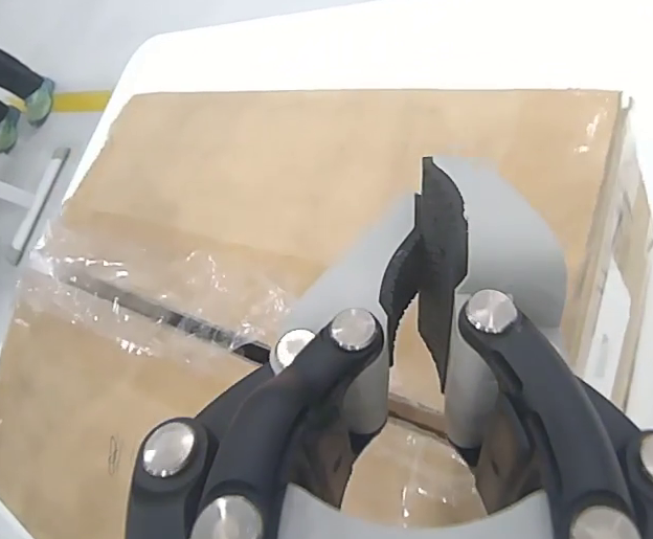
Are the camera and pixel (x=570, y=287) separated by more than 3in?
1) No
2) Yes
2
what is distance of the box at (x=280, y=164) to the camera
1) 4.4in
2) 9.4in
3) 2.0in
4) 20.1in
2
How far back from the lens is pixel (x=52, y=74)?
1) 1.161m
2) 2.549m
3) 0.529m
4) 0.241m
2
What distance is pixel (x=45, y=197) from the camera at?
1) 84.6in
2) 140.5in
1
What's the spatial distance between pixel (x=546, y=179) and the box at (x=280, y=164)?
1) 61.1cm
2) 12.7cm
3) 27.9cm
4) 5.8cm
2
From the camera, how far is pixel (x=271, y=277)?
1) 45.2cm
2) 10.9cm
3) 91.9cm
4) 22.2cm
4
